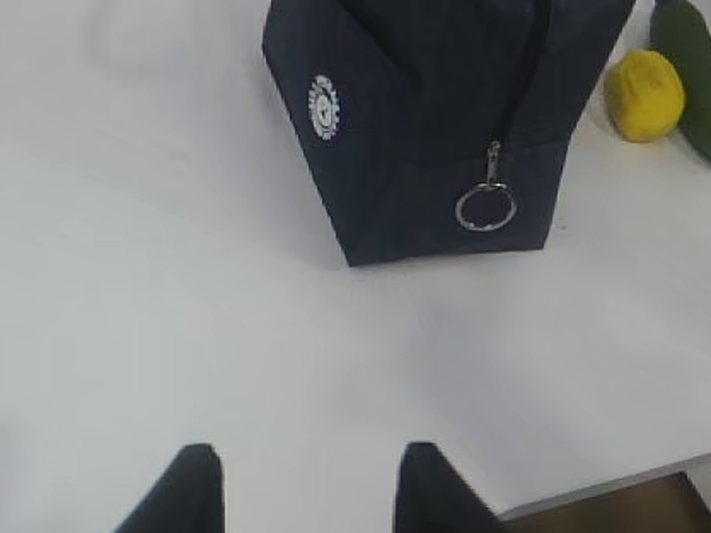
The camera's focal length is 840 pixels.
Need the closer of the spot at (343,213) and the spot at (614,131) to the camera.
the spot at (343,213)
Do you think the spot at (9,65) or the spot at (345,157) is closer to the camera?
the spot at (345,157)
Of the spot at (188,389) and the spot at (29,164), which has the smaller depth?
the spot at (188,389)
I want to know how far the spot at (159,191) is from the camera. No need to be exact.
43 centimetres
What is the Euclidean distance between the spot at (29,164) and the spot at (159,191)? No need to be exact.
7 centimetres
